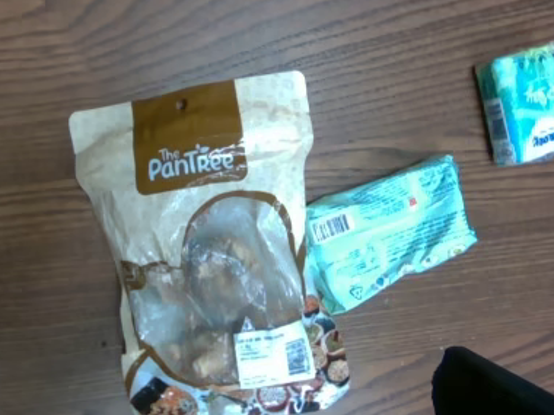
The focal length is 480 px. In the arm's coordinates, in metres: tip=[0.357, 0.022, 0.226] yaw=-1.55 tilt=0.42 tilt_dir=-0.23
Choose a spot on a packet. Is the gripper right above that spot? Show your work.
Packet: at (190, 155)
Where the gripper would land: (172, 236)
Offset right in the picture ≈ 0.010 m
Offset up in the picture ≈ 0.050 m
Picture right, in the arm's axes = (cos(yaw), sin(yaw)) = (cos(-1.55), sin(-1.55)) = (0.021, -1.000)
Picture up, in the arm's axes = (-sin(yaw), cos(yaw)) = (1.000, 0.021)
Move = offset right × picture right + offset up × picture up = 0.010 × (0.021, -1.000) + 0.050 × (1.000, 0.021) = (0.050, -0.009) m
Goal = tip + move = (0.357, 0.022) + (0.050, -0.009) = (0.407, 0.013) m
Distance to move = √(0.050² + (-0.009)²) = 0.051 m
Lined up (within 0.02 m)? 0.051 ≥ 0.02, so no
